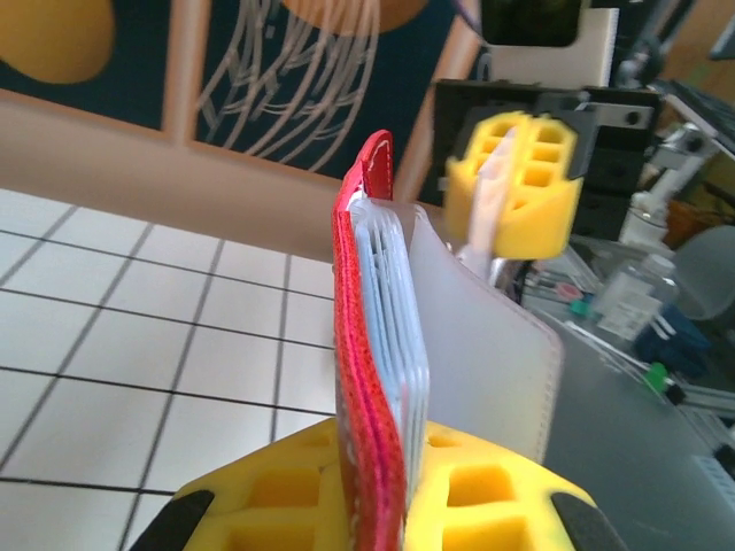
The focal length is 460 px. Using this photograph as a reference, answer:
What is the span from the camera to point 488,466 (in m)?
0.07

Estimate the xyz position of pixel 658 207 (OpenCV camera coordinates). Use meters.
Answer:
(0.788, -0.190, 1.210)

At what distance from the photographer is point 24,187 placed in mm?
668

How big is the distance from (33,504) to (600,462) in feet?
1.88

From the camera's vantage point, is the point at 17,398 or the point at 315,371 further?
the point at 315,371

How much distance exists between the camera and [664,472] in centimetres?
56.8

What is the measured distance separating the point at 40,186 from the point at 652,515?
3.006ft

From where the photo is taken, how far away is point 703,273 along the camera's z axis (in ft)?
4.77

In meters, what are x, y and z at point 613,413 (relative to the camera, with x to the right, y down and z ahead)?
(0.350, 0.191, 0.634)

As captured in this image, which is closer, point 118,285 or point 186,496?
point 186,496

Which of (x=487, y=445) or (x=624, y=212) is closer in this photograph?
(x=487, y=445)

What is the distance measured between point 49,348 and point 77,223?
0.23 metres

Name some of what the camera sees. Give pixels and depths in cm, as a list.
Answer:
- red card holder (365,344): 6.3 cm

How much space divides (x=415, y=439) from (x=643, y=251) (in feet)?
4.49

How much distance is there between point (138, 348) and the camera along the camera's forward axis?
1.524 feet

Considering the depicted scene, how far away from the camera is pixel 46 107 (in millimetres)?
615

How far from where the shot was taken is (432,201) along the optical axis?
29.25 inches

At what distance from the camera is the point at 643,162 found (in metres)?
0.21
